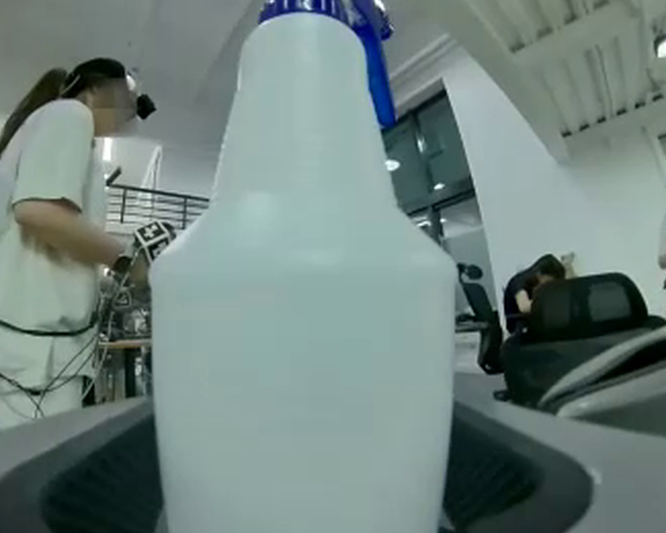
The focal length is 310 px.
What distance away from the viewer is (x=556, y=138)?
2674 millimetres

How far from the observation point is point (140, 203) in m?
5.039

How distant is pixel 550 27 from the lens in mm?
1573

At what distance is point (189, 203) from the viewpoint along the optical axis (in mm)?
5428

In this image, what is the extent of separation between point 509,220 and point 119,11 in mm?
6060

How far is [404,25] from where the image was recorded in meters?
3.849

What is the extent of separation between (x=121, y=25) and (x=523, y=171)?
19.595 feet

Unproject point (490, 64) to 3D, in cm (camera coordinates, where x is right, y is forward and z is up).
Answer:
(104.4, 168.1, 129.0)

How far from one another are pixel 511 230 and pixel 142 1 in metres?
5.851

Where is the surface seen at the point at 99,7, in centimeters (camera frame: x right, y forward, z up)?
(-320.9, 280.2, 363.8)

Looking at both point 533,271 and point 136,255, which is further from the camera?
point 533,271

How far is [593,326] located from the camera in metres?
0.717

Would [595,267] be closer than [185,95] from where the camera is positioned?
Yes

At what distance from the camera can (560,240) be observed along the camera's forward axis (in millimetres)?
3180

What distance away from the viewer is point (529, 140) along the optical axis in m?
3.352

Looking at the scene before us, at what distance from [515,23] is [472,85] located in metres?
2.539

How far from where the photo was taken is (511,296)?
1.955 m

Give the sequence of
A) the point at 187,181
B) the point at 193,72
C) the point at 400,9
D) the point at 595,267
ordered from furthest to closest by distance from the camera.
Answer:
the point at 187,181 → the point at 193,72 → the point at 400,9 → the point at 595,267

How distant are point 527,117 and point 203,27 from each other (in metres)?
4.563

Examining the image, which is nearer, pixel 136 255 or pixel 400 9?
pixel 136 255

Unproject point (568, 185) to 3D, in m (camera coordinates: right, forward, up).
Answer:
(2.743, 3.089, 0.904)

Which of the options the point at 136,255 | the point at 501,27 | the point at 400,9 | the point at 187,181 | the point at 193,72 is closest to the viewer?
the point at 136,255

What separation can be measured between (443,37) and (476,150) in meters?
1.652
